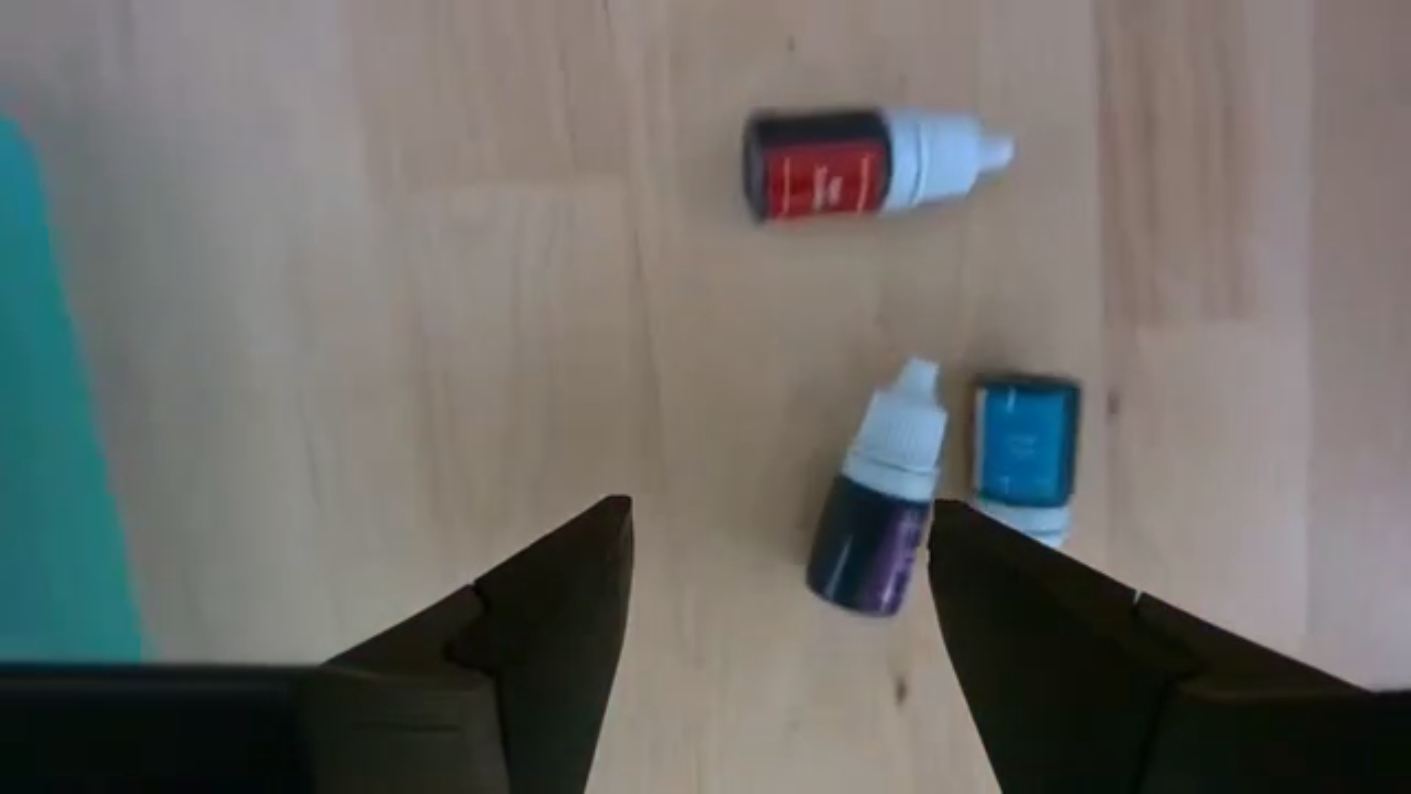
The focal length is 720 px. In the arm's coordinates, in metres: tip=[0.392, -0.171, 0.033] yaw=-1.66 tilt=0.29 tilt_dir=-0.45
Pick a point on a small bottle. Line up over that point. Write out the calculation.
Small bottle: pixel (874, 519)
Spot straight below the gripper: (741, 480)
Gap right in the picture ≈ 0.024 m
Gap up in the picture ≈ -0.005 m
Picture right, in the arm's axes = (cos(yaw), sin(yaw)) = (cos(-1.66), sin(-1.66)) = (-0.089, -0.996)
Picture up, in the arm's axes = (-sin(yaw), cos(yaw)) = (0.996, -0.089)
Move = gap right * picture right + gap up * picture up = 0.024 * (-0.089, -0.996) + (-0.005) * (0.996, -0.089) = (-0.007, -0.023) m
Goal = tip + move = (0.392, -0.171) + (-0.007, -0.023) = (0.385, -0.194) m
Length of the move = sqrt((-0.007)^2 + (-0.023)^2) = 0.024 m
Lined up already (within 0.02 m)? 0.024 >= 0.02, so no
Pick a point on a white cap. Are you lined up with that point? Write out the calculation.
White cap: pixel (894, 455)
Spot straight below the gripper: (741, 480)
Gap right in the picture ≈ 0.028 m
Gap up in the picture ≈ 0.006 m
Picture right, in the arm's axes = (cos(yaw), sin(yaw)) = (cos(-1.66), sin(-1.66)) = (-0.089, -0.996)
Picture up, in the arm's axes = (-sin(yaw), cos(yaw)) = (0.996, -0.089)
Move = gap right * picture right + gap up * picture up = 0.028 * (-0.089, -0.996) + 0.006 * (0.996, -0.089) = (0.003, -0.028) m
Goal = tip + move = (0.392, -0.171) + (0.003, -0.028) = (0.395, -0.199) m
Length of the move = sqrt(0.003^2 + (-0.028)^2) = 0.028 m
Lined up (within 0.02 m)? 0.028 >= 0.02, so no
